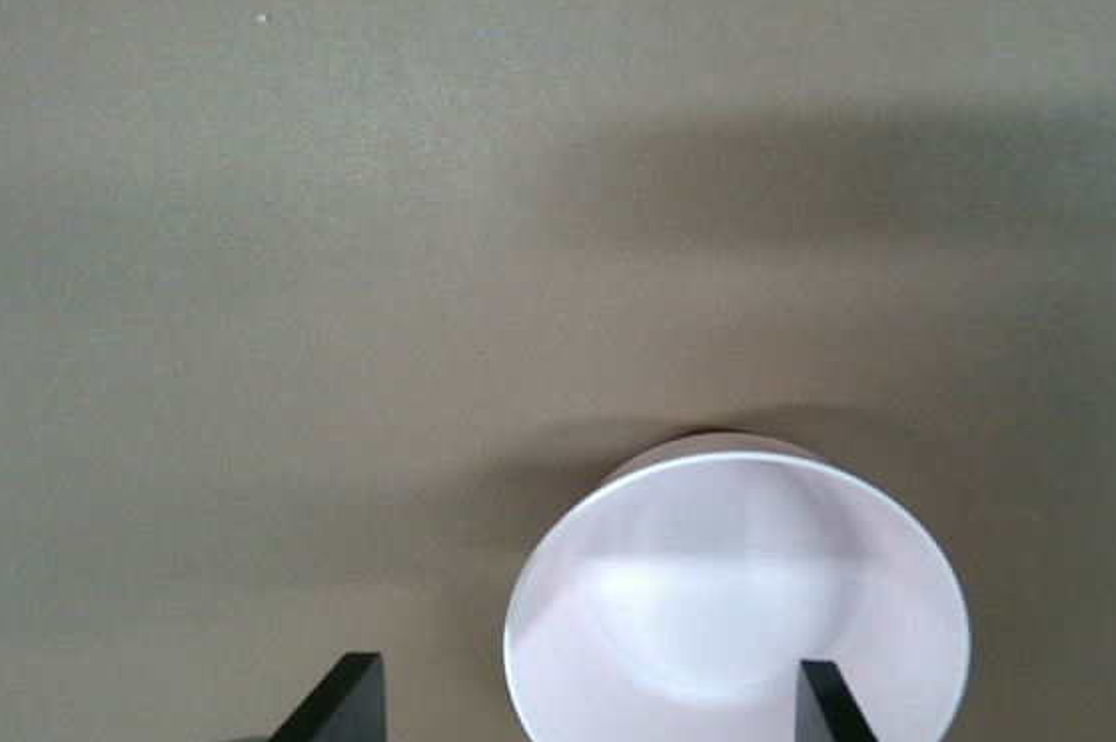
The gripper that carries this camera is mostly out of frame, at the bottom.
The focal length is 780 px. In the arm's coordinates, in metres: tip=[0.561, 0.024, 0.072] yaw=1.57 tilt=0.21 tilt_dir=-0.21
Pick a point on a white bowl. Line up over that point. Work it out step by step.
White bowl: at (727, 559)
Where the gripper would land: (613, 563)
Error right in the picture ~ 0.034 m
Error up in the picture ~ 0.001 m
Picture right, in the arm's axes = (cos(yaw), sin(yaw)) = (cos(1.57), sin(1.57)) = (0.001, 1.000)
Picture up, in the arm's axes = (-sin(yaw), cos(yaw)) = (-1.000, 0.001)
Move = error right * picture right + error up * picture up = 0.034 * (0.001, 1.000) + 0.001 * (-1.000, 0.001) = (-0.001, 0.034) m
Goal = tip + move = (0.561, 0.024) + (-0.001, 0.034) = (0.560, 0.058) m
Length of the move = sqrt((-0.001)**2 + 0.034**2) = 0.034 m
Lined up before moving (within 0.02 m)? 0.034 >= 0.02, so no
